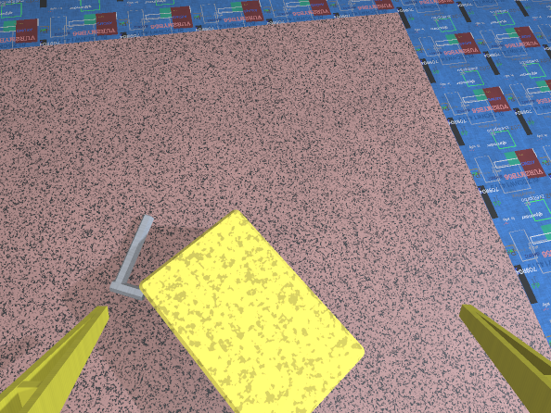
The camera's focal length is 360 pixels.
In this image, which is closer: the hex key at (130, 261) or the sponge at (252, 325)?
Answer: The sponge.
Point (51, 297) vs point (207, 1), which is nearer the lens?
Answer: Point (51, 297).
Tell me the distance from the viewpoint to point (477, 166).
Answer: 121.6cm.
So is point (44, 87) further from the camera than 14cm, would you say? Write 1 for yes and 0 for no.
Answer: 1
Measure how far the hex key at (130, 261) and the sponge at (252, 325) are from each other.
Answer: 9.1cm.
does the camera sit more than 10cm from point (6, 315)
Write 1 for yes and 0 for no.
Answer: 1
